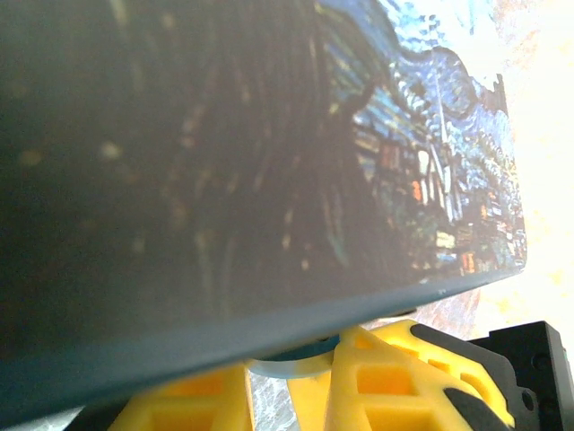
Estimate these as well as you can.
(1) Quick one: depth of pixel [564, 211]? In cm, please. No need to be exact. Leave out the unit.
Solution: 55
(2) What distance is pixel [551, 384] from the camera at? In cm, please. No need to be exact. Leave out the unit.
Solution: 13
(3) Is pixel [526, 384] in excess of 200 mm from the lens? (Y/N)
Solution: N
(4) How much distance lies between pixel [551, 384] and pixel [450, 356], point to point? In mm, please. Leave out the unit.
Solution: 42
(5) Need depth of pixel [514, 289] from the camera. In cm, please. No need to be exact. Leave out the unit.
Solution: 59
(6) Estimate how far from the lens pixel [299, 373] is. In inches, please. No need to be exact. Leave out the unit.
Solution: 3
